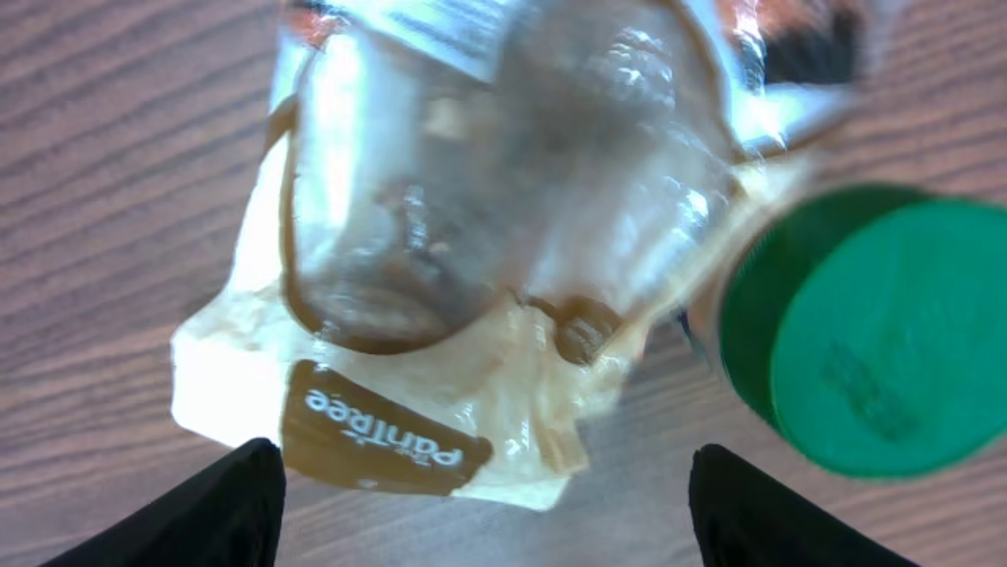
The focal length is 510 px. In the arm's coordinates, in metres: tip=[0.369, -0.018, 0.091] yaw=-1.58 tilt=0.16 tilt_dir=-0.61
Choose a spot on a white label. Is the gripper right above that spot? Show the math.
White label: at (457, 30)
Going straight down, the gripper lands at: (477, 304)
Offset right in the picture ≈ -0.006 m
Offset up in the picture ≈ 0.089 m
Picture right, in the arm's axes = (cos(yaw), sin(yaw)) = (cos(-1.58), sin(-1.58)) = (-0.009, -1.000)
Picture up, in the arm's axes = (-sin(yaw), cos(yaw)) = (1.000, -0.009)
Move = offset right × picture right + offset up × picture up = -0.006 × (-0.009, -1.000) + 0.089 × (1.000, -0.009) = (0.089, 0.005) m
Goal = tip + move = (0.369, -0.018) + (0.089, 0.005) = (0.458, -0.013) m
Length of the move = √(0.089² + 0.005²) = 0.089 m
Lined up (within 0.02 m)? 0.089 ≥ 0.02, so no
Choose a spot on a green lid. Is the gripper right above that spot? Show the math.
Green lid: at (866, 312)
Going straight down, the gripper lands at: (477, 304)
Offset right in the picture ≈ 0.078 m
Offset up in the picture ≈ 0.025 m
Picture right, in the arm's axes = (cos(yaw), sin(yaw)) = (cos(-1.58), sin(-1.58)) = (-0.009, -1.000)
Picture up, in the arm's axes = (-sin(yaw), cos(yaw)) = (1.000, -0.009)
Move = offset right × picture right + offset up × picture up = 0.078 × (-0.009, -1.000) + 0.025 × (1.000, -0.009) = (0.024, -0.078) m
Goal = tip + move = (0.369, -0.018) + (0.024, -0.078) = (0.393, -0.096) m
Length of the move = √(0.024² + (-0.078)²) = 0.082 m
Lined up (within 0.02 m)? 0.082 ≥ 0.02, so no
